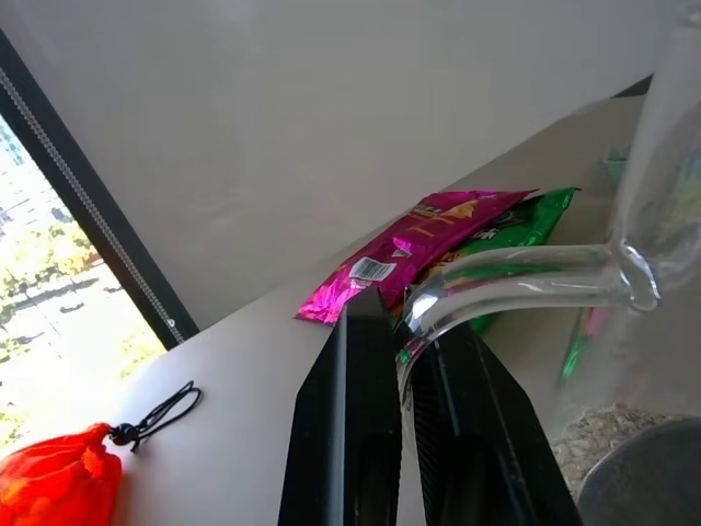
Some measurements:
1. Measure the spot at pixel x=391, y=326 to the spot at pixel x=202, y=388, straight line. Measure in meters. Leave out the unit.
0.36
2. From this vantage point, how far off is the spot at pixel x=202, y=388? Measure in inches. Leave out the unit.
15
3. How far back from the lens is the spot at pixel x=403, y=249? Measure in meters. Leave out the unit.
0.36
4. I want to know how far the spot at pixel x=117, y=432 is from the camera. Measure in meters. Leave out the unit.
0.33
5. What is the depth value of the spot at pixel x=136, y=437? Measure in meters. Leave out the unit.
0.35
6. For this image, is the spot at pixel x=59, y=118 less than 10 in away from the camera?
no
